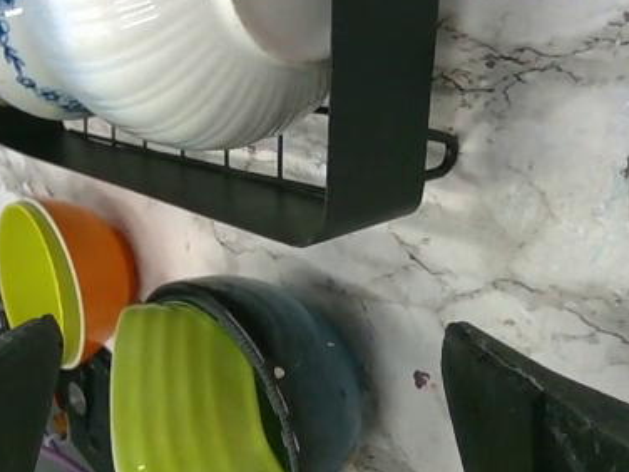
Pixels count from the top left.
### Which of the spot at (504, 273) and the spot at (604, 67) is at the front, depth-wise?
spot at (604, 67)

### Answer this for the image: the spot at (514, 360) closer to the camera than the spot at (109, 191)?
yes

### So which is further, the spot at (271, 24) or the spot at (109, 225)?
spot at (109, 225)

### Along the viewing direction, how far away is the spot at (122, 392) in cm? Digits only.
23

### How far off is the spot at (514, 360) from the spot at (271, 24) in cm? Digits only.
11

